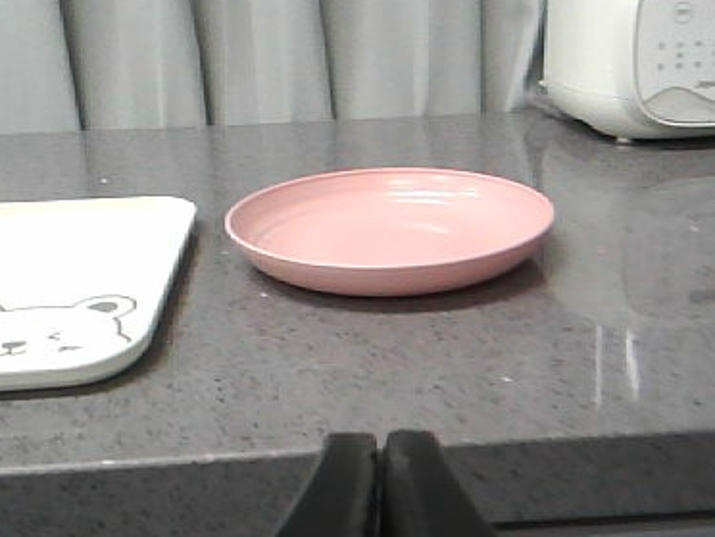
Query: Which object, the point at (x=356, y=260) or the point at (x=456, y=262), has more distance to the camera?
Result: the point at (x=356, y=260)
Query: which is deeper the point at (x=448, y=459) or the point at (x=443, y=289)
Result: the point at (x=443, y=289)
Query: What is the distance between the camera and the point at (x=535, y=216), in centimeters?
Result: 57.7 cm
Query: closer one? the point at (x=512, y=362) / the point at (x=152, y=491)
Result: the point at (x=152, y=491)
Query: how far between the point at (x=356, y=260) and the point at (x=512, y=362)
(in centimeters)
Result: 15.0 cm
